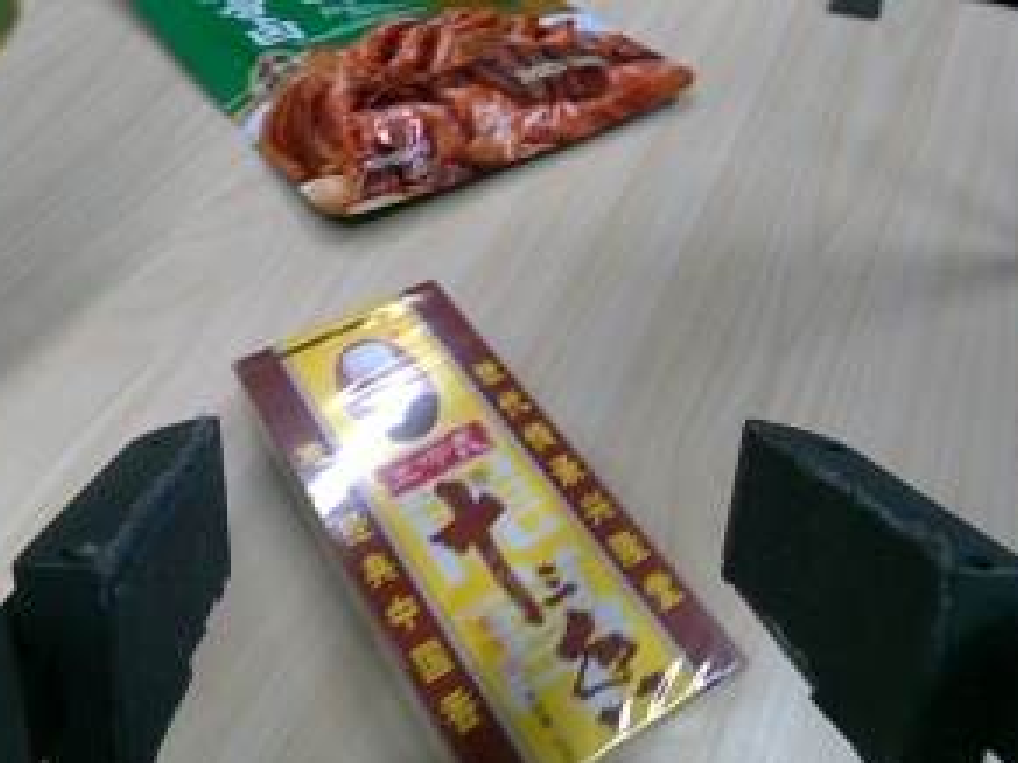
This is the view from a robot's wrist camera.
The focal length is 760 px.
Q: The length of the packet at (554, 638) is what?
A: End to end, the packet at (554, 638) spans about 11.5 cm.
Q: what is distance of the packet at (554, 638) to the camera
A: From the viewpoint of this photo, the packet at (554, 638) is 14.6 cm away.
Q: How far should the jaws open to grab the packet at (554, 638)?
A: Width-wise, the packet at (554, 638) comes in at 5.8 cm.
